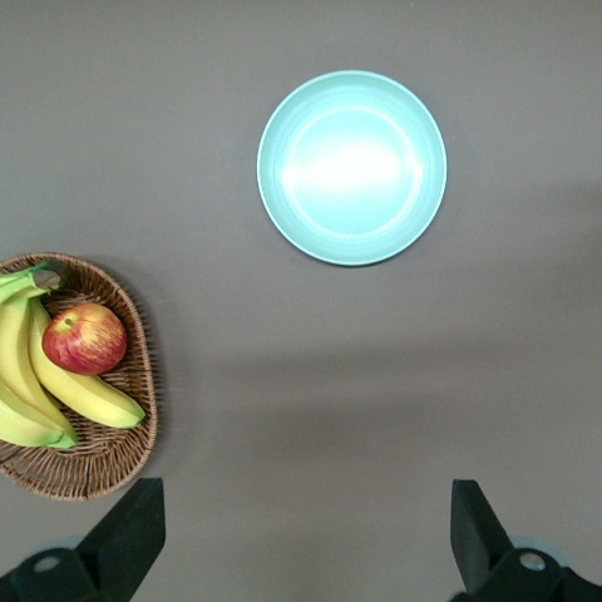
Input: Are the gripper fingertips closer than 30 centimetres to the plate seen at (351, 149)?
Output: Nope.
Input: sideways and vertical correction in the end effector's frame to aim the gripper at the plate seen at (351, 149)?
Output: Right: 2.2 centimetres / up: 19.7 centimetres.
